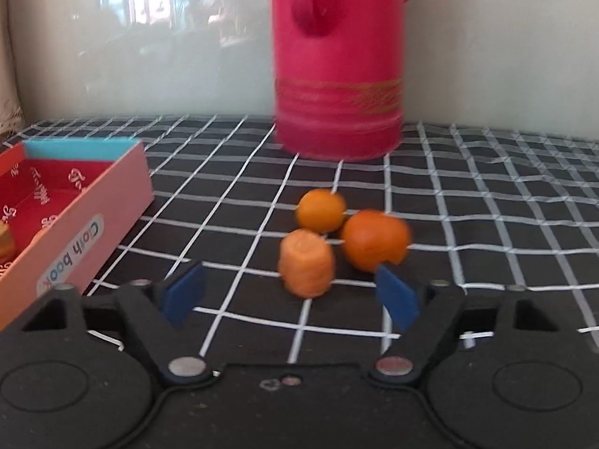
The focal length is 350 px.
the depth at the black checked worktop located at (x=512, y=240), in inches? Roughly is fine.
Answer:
Estimated at 9 in.
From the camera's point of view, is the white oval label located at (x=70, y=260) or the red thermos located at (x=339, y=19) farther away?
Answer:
The red thermos, I'd say.
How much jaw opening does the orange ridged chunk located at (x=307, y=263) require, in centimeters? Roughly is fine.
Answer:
Somewhere near 3 cm.
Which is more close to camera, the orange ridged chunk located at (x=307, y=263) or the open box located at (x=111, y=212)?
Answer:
The closer one is the orange ridged chunk.
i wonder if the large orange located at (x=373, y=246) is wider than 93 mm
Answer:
nope
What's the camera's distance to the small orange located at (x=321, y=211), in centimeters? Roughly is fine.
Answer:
Estimated at 23 cm.
